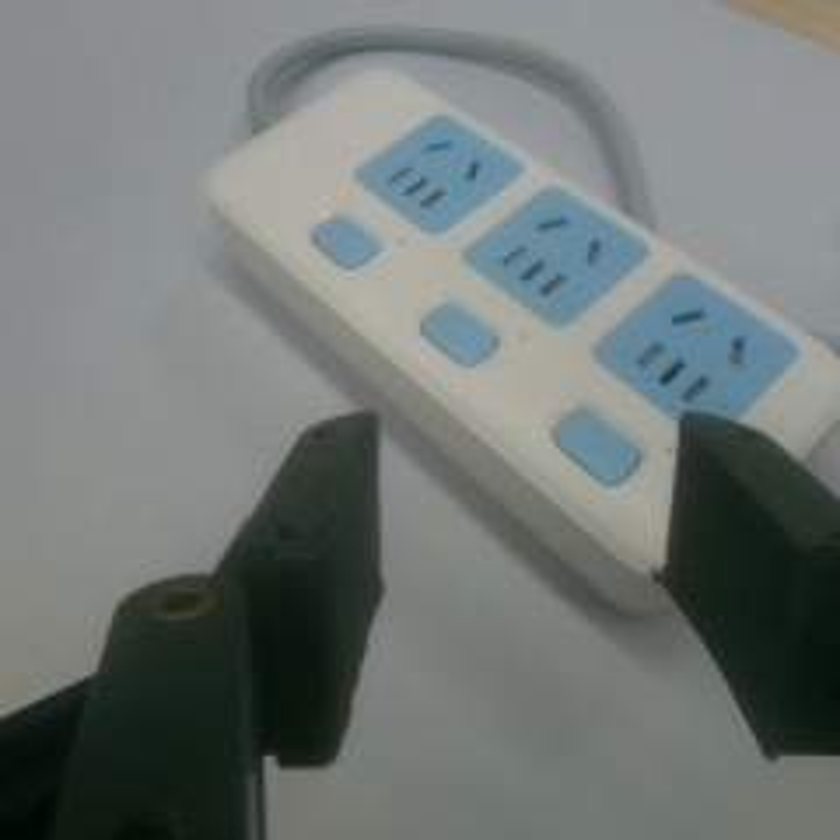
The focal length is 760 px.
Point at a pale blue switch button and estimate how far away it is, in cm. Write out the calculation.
Location: (593, 442)
Edge pixels: (568, 421), (629, 473)
Apparent size = √((629 − 568)² + (473 − 421)²) = 80 px
Physical size ≈ 1.7 cm
Depth = focal length × physical size ÷ apparent size = 760 × 1.7 ÷ 80 = 16.1 cm
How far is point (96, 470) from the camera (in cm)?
19.8
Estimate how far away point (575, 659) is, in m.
0.168
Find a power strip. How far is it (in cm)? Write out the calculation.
Location: (540, 330)
Edge pixels: (412, 419), (604, 206)
Apparent size = √((604 − 412)² + (419 − 206)²) = 287 px
Physical size ≈ 7.3 cm
Depth = focal length × physical size ÷ apparent size = 760 × 7.3 ÷ 287 = 19.3 cm
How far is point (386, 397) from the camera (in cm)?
19.7
